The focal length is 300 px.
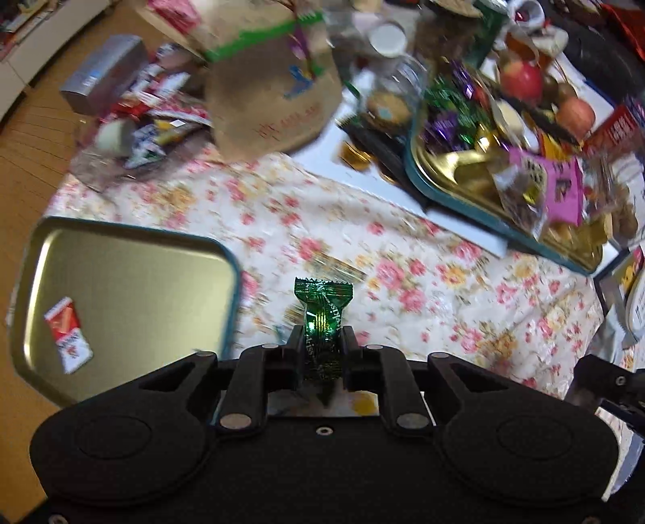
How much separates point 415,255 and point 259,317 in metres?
0.156

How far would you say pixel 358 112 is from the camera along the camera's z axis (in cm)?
27.4

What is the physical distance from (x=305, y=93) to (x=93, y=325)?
12.69 inches

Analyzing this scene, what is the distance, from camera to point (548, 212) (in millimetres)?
239

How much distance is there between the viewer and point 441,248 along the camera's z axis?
27.9cm

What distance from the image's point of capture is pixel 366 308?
0.863 ft

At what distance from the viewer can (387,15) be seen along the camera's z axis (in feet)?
1.152

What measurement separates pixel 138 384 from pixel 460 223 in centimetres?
28.5

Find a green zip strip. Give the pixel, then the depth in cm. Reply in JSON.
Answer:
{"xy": [259, 38], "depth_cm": 20.5}

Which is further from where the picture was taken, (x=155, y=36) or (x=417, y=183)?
(x=155, y=36)

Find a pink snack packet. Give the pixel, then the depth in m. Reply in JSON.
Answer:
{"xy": [562, 190], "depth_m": 0.234}

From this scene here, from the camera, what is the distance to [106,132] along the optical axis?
0.248 meters

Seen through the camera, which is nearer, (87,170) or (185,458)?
(185,458)

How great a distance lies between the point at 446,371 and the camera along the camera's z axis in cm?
8.1

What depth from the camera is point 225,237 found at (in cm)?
27.6

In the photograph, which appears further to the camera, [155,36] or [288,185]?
[155,36]

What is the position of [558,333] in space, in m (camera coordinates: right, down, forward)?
(0.258, 0.078, 0.253)

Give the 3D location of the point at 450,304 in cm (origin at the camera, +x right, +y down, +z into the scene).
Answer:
(11.8, 4.0, 26.6)

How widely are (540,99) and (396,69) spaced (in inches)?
9.36

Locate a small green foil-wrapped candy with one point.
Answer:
(323, 319)
